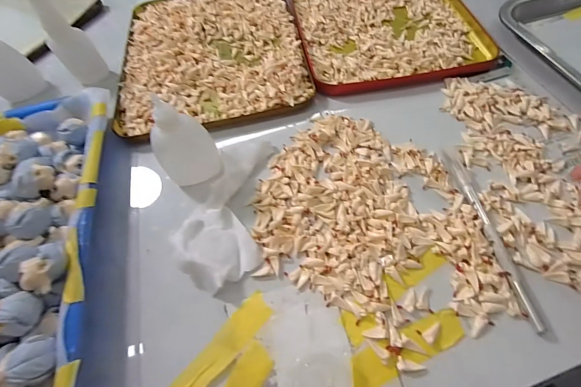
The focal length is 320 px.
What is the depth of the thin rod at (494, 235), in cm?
23.5
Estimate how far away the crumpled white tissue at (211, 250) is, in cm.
23.4
